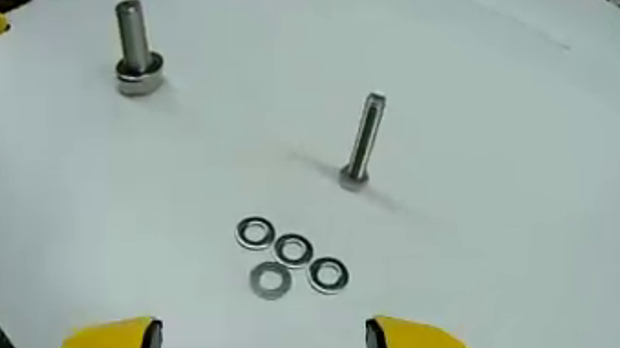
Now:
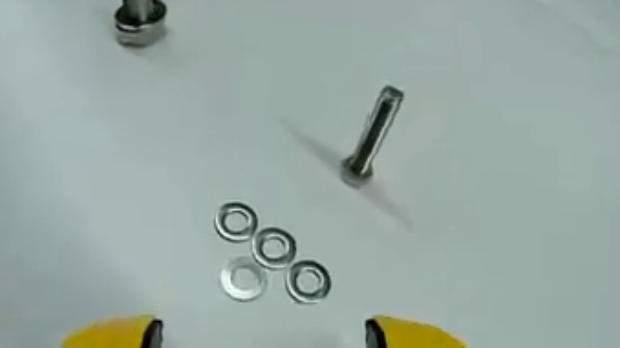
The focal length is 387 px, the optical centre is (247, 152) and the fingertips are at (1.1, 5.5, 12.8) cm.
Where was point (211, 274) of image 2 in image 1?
[238, 279]
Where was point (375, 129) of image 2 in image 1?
[365, 135]
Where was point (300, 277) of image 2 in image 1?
[320, 272]
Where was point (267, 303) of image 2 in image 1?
[292, 298]
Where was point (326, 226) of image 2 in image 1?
[335, 227]
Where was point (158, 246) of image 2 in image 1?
[185, 262]
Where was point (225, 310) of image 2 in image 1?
[252, 309]
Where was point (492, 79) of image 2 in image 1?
[463, 85]
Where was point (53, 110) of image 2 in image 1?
[68, 157]
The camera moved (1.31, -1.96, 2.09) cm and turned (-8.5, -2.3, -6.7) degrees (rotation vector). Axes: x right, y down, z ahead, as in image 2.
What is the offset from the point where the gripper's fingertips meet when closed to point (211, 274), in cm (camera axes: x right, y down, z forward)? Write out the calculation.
Match in image 1: (238, 279)
Lens distortion: small
Corrected for the turn = (238, 279) rotated by (8.5, 2.3, 6.7) degrees = (243, 217)
Shift in y = 217 - 274 = -57 px
Pixels from centre = 217 - 152 = 65 px
Depth = (focal length * move down - pixels from centre * move ahead) / shift = (387 * (-1.96) - 65 * 2.09) / (-57) = (-758.52 - 135.85) / (-57) = -894.37 / (-57) = 15.7 cm
Right of the camera: about -1.5 cm
Down from the camera: about 5.1 cm
From the fingertips = (right, down, depth) - fingertips = (-1.5, 5.1, 15.7) - (1.1, 5.5, 12.8) = (-2.6, -0.4, 2.9) cm
Between the fingers? no
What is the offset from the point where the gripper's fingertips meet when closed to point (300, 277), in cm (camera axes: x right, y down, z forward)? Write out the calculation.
Match in image 1: (320, 272)
Lens distortion: small
Corrected for the turn = (320, 272) rotated by (8.5, 2.3, 6.7) degrees = (322, 220)
Shift in y = 220 - 277 = -57 px
Pixels from centre = 220 - 152 = 68 px
Depth = (focal length * move down - pixels from centre * move ahead) / shift = (387 * (-1.96) - 68 * 2.09) / (-57) = (-758.52 - 142.12) / (-57) = -900.64 / (-57) = 15.8 cm
Right of the camera: about 2.3 cm
Down from the camera: about 5.3 cm
From the fingertips = (right, down, depth) - fingertips = (2.3, 5.3, 15.8) - (1.1, 5.5, 12.8) = (1.2, -0.2, 3.0) cm
Between the fingers? no
